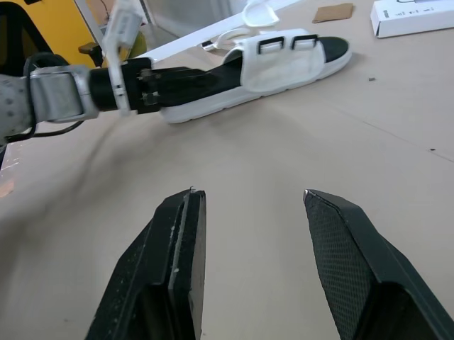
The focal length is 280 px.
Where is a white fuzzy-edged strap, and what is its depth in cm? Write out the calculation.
Location: (281, 58)
Edges: (242, 68), (323, 48)
Apparent span = sqrt((323 - 242)^2 + (68 - 48)^2) = 83 px
Physical span ≈ 11.0 cm
Depth = focal length * physical span / apparent span = 280 * 11.0 / 83 = 37.1 cm
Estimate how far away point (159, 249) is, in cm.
6.3
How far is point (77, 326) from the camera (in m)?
0.187
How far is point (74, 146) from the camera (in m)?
0.385
